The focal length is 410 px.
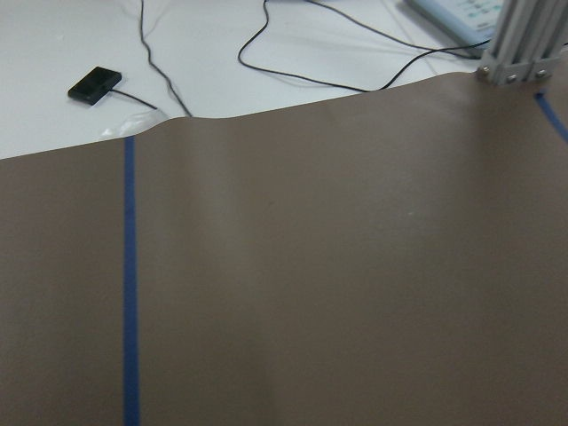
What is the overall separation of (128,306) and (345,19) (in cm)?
59.5

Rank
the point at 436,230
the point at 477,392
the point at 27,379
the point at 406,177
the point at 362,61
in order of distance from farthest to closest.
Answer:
the point at 362,61 → the point at 406,177 → the point at 436,230 → the point at 27,379 → the point at 477,392

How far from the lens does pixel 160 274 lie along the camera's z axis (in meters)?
0.315

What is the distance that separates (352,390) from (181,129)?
0.282 meters

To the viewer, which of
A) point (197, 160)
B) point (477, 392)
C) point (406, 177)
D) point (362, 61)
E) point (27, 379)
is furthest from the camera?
point (362, 61)

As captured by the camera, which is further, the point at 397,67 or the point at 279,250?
the point at 397,67

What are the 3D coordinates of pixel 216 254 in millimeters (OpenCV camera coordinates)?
(-53, 31, 323)

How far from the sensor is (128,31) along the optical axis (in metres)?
0.708

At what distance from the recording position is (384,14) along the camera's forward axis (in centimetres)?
69.1

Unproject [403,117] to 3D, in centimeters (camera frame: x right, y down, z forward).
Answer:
(11.5, -9.3, 39.6)

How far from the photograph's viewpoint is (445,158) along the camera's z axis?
1.194 ft

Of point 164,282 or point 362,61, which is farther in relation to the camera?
point 362,61

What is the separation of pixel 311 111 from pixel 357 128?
0.162 ft

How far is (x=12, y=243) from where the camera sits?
0.340 m

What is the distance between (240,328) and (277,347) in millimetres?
29

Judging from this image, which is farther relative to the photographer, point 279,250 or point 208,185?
point 208,185

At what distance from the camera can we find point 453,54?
613 millimetres

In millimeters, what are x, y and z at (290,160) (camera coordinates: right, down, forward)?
(6, -50, 373)

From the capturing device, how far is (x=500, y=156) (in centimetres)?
36.2

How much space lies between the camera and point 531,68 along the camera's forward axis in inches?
15.80

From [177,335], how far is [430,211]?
21.7 cm

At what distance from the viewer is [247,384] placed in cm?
26.6

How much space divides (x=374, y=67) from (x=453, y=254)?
1.285 feet
